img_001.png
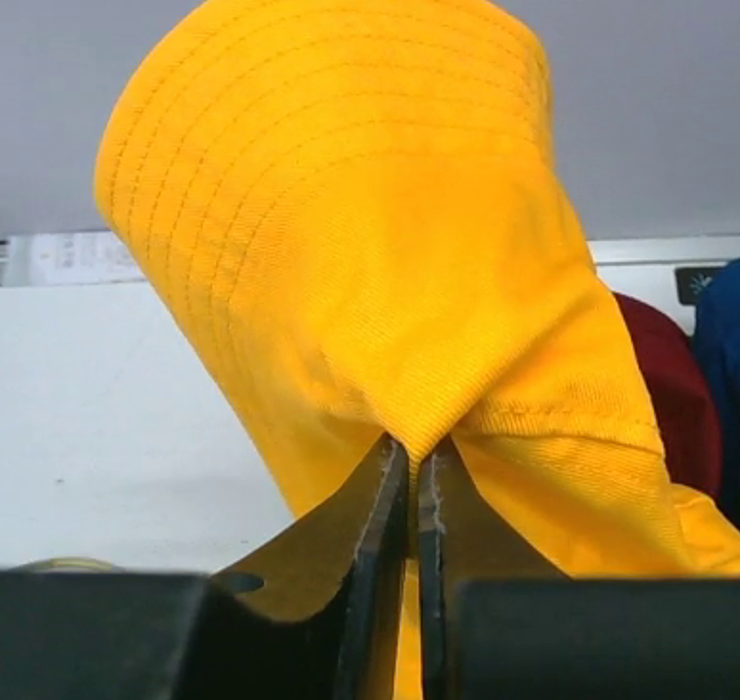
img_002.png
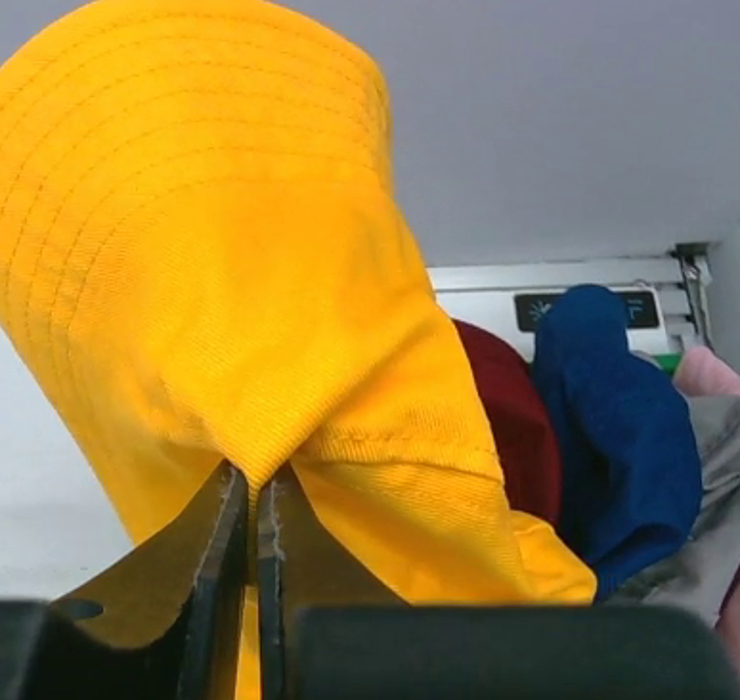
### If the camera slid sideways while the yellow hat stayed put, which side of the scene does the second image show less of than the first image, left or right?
left

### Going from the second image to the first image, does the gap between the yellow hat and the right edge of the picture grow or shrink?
shrink

